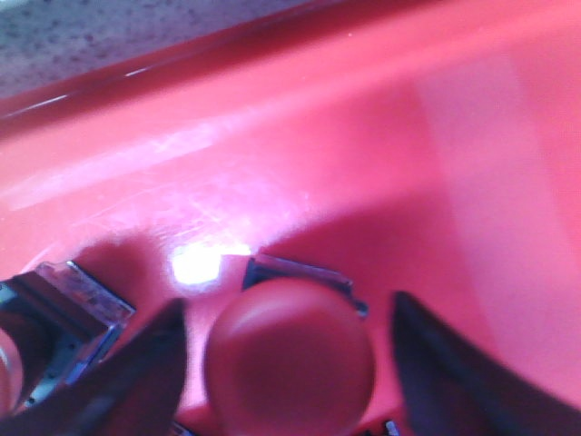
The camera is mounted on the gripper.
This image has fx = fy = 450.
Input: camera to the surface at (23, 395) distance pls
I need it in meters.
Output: 0.114
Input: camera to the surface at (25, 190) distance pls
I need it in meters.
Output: 0.171
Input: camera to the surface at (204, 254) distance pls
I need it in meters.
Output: 0.170
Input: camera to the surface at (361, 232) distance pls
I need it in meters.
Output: 0.169
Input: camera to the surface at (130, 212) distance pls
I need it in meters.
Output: 0.170
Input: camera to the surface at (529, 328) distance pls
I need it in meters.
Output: 0.168
